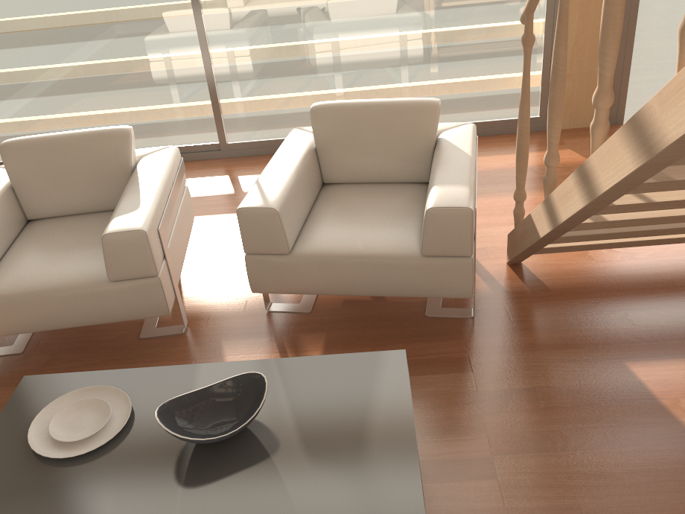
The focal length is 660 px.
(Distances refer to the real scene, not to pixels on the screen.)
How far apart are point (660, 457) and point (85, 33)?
12.8 ft

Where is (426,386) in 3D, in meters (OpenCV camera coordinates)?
(0.30, 0.47, 2.38)

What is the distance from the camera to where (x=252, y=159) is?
4.47 m

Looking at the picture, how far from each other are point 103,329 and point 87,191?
0.62 meters

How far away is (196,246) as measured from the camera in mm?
3477

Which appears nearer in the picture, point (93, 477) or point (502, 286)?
point (93, 477)

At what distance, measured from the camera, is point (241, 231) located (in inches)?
99.6

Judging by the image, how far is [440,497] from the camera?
1.97 meters

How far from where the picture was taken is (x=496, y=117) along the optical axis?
4.39 meters

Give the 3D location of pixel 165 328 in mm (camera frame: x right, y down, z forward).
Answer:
(-764, 307, 2848)

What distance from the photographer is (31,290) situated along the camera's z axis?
2.50m

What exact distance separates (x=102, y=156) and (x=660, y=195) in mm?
2235

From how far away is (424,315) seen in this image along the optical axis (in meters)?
2.76

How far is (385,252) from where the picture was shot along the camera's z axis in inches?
98.0

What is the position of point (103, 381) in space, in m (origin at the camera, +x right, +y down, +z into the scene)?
(-0.77, 0.40, 2.11)

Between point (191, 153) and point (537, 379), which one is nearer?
point (537, 379)

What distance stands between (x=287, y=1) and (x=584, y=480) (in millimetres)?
3209

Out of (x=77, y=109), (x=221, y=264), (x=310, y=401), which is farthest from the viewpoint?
(x=77, y=109)

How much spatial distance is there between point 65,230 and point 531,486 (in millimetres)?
2133

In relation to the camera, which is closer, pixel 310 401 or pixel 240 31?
pixel 310 401

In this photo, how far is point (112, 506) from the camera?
5.49 feet

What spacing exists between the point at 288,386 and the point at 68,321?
42.2 inches

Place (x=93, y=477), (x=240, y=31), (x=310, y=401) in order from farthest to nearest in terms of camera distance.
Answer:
1. (x=240, y=31)
2. (x=310, y=401)
3. (x=93, y=477)
